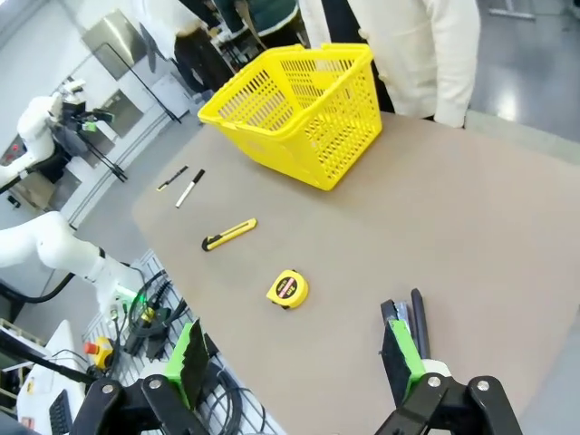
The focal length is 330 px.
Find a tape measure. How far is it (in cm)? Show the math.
Pixel: (288, 292)
Opposite edges: (278, 305), (301, 276)
Size in the image = √((301 - 278)² + (305 - 276)²) = 37 px
True size ≈ 5.9 cm
Depth = focal length · true size / size in the image = 330 · 5.9 / 37 = 52.6 cm
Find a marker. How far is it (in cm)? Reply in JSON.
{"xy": [200, 174], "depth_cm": 92.7}
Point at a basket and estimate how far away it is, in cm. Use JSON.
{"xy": [293, 92], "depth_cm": 79.7}
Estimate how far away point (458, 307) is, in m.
0.39
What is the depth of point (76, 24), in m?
2.87
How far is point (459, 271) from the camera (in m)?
0.41
